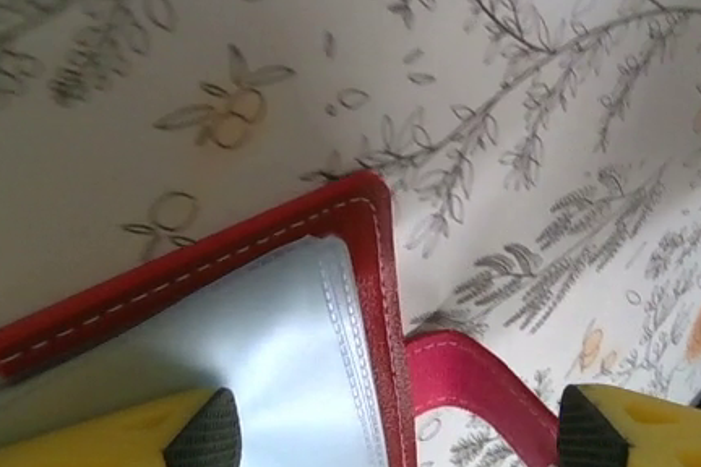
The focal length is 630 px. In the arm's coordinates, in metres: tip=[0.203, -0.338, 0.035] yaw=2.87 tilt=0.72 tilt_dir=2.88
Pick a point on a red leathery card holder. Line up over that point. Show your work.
Red leathery card holder: pixel (351, 209)
Spot straight below the gripper: (324, 354)
Gap right in the image ≈ 0.009 m
Gap up in the image ≈ 0.024 m
Image right, in the arm's axes = (cos(yaw), sin(yaw)) = (cos(2.87), sin(2.87)) = (-0.963, 0.268)
Image up, in the arm's axes = (-sin(yaw), cos(yaw)) = (-0.268, -0.963)
Move = gap right × image right + gap up × image up = 0.009 × (-0.963, 0.268) + 0.024 × (-0.268, -0.963) = (-0.015, -0.021) m
Target = tip + move = (0.203, -0.338) + (-0.015, -0.021) = (0.188, -0.359) m
Length of the move = √((-0.015)² + (-0.021)²) = 0.026 m
Lined up before the move (within 0.02 m)? 0.026 ≥ 0.02, so no
